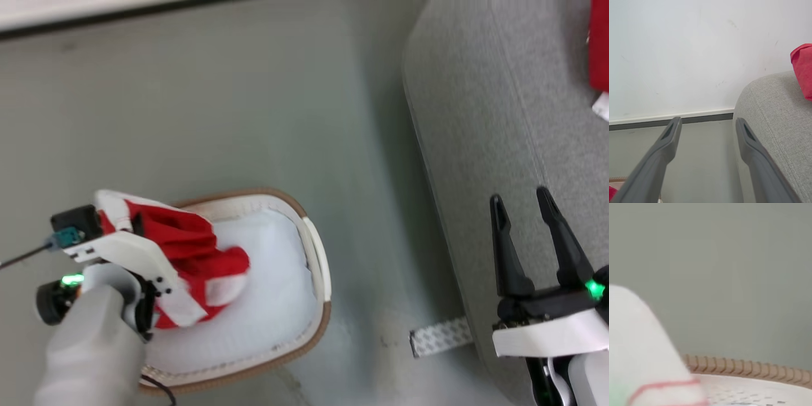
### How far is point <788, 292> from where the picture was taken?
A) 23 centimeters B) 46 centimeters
B

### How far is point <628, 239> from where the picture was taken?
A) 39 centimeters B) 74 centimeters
A

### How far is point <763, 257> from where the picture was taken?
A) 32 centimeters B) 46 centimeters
B

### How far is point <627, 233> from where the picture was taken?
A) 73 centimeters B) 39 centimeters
B

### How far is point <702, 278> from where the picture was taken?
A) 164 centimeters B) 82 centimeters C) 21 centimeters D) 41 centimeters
D

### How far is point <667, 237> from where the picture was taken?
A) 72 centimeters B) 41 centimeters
B

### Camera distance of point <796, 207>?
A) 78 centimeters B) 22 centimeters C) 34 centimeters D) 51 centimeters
D

